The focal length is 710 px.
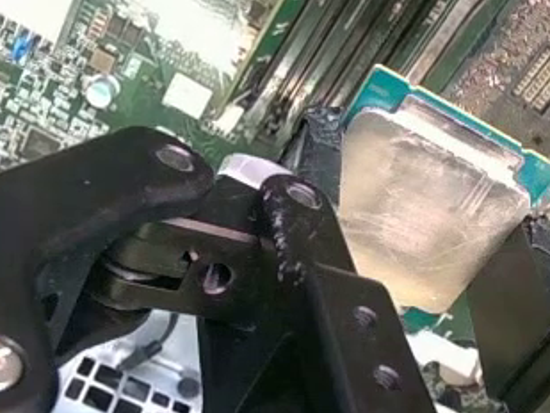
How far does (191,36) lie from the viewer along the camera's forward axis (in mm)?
231

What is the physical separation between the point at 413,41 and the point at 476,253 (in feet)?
0.307

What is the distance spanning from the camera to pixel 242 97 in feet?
0.720

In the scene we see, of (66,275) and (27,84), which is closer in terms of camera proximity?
(66,275)

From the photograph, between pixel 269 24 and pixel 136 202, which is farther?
pixel 269 24

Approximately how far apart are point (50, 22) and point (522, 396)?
18.0cm

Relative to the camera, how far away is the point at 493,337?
13.5cm

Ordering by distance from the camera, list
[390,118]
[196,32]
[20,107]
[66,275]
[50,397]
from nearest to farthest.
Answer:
[50,397] → [66,275] → [390,118] → [196,32] → [20,107]

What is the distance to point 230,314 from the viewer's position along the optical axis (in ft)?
0.358

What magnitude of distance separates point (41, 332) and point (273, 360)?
32 millimetres

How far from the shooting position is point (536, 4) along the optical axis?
207 mm

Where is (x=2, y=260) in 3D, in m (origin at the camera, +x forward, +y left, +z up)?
(0.075, 0.027, -0.006)

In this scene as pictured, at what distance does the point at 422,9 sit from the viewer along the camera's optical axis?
213 mm

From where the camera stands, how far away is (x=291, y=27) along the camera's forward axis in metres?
0.219

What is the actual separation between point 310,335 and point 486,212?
0.074 m

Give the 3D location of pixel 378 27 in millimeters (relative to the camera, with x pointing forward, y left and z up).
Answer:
(218, -32, 55)

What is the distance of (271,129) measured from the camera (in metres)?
0.236

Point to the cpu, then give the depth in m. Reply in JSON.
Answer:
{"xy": [429, 218], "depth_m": 0.145}
